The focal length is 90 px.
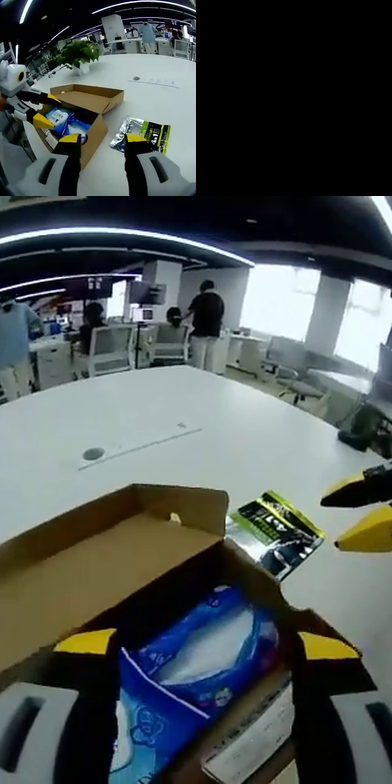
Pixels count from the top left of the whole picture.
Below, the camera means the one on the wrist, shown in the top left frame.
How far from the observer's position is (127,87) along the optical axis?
15.81 inches

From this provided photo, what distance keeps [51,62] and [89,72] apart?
2.651 meters

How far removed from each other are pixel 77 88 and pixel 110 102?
0.297 m

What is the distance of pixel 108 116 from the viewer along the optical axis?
1.002ft

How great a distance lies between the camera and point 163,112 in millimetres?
233

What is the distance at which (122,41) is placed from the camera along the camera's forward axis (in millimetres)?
2558

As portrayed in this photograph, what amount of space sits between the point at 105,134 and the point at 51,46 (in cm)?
711.3

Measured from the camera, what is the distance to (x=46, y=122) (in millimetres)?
150

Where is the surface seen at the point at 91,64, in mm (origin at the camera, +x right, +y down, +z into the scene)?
(-76, -373, 891)

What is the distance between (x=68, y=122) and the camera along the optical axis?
268 mm

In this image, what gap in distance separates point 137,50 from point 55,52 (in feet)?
18.668

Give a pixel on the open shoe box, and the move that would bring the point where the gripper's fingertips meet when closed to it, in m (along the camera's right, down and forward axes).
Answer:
[89,100], offset (-0.048, -0.045, 0.190)

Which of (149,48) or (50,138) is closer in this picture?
(50,138)

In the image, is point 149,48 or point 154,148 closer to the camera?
point 154,148

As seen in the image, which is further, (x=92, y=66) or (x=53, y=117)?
(x=92, y=66)

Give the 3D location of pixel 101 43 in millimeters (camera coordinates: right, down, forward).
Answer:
(188, -3512, 4800)

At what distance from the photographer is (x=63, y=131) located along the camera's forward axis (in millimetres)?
248

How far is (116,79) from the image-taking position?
0.487m
